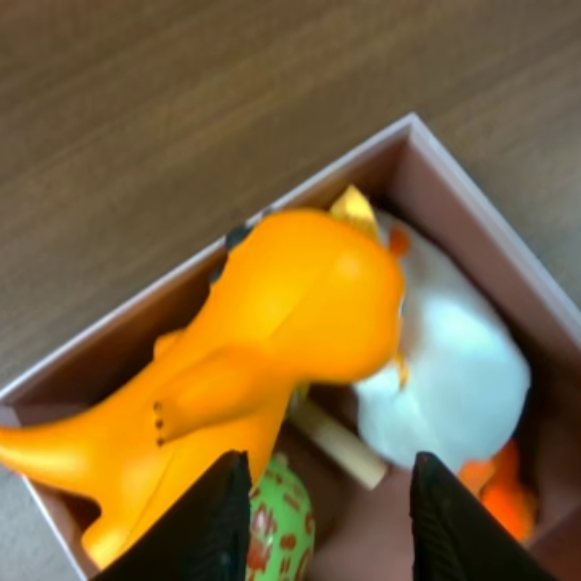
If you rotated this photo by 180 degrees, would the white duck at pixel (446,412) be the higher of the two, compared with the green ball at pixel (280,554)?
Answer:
no
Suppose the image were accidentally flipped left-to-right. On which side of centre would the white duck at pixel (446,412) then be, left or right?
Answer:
left
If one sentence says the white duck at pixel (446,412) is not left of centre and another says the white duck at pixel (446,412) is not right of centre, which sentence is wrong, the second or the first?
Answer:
the second
